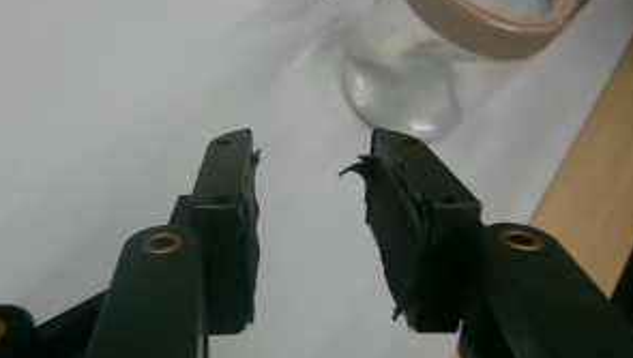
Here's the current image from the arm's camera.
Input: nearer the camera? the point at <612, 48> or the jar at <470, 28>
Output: the jar at <470, 28>
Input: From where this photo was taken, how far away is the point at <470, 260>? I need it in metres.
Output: Roughly 0.080 metres from the viewpoint.
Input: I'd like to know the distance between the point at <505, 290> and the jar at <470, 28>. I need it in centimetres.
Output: The distance is about 14.7 centimetres.
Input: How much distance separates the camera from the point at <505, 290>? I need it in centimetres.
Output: The depth is 6.6 centimetres.
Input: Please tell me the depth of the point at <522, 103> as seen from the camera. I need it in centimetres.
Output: About 30.9 centimetres.
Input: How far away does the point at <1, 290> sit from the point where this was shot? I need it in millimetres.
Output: About 174 millimetres from the camera.
